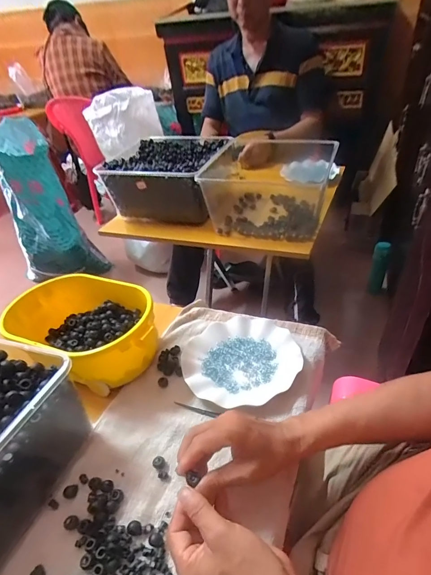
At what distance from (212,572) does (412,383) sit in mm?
302

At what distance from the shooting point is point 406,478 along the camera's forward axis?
279 millimetres

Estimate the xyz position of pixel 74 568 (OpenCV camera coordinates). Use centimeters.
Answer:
(-15.2, 30.5, 32.4)

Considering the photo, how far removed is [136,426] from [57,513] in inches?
5.36

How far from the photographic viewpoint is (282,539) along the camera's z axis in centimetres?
32.0

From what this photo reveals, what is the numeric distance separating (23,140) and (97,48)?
0.607m

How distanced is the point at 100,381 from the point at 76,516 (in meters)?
0.186

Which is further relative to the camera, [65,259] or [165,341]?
[65,259]

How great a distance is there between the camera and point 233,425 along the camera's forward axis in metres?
0.328

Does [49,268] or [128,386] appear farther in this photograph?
[49,268]

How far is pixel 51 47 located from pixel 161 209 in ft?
4.528

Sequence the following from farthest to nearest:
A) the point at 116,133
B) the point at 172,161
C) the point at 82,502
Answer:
the point at 116,133, the point at 172,161, the point at 82,502

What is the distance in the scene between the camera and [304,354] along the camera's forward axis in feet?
1.771

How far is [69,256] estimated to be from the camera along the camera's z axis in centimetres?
167.7

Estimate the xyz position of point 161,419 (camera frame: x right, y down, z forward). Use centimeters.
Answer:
(-7.6, 19.5, 46.5)

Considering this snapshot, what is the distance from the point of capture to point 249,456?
0.316 meters

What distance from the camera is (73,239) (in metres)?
1.659

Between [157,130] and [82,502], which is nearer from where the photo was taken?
[82,502]

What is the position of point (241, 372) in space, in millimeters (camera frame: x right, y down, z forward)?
(43, 140, 511)

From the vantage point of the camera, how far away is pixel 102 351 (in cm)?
46.5

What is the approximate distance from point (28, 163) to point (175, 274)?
2.084 feet

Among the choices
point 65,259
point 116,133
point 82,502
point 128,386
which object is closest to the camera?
point 82,502

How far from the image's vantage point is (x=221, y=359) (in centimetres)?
53.6
